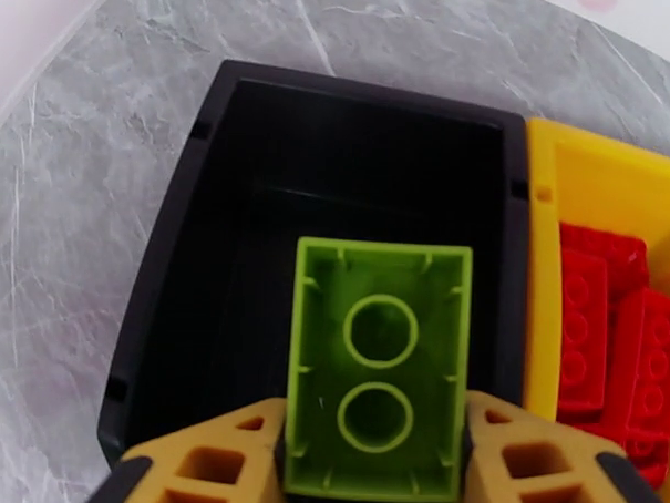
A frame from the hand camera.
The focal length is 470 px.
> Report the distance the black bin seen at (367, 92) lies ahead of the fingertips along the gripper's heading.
0.11 meters
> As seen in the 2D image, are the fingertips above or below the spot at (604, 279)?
below
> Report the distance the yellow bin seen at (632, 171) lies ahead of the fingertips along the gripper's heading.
0.10 meters
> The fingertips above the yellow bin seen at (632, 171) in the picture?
no
